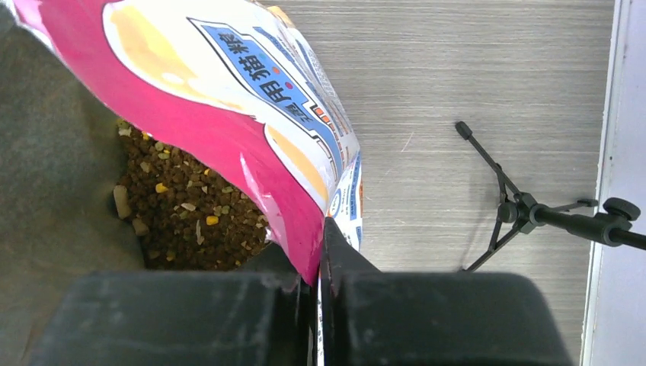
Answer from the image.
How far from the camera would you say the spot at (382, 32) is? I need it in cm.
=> Approximately 38.5 cm
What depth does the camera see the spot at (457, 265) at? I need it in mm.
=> Approximately 409 mm
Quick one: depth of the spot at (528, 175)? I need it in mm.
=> Approximately 401 mm
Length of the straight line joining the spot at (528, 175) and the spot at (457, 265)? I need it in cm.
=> Approximately 14.0 cm
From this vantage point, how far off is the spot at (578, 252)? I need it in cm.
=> Approximately 41.2 cm
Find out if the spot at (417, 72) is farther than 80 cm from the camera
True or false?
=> False
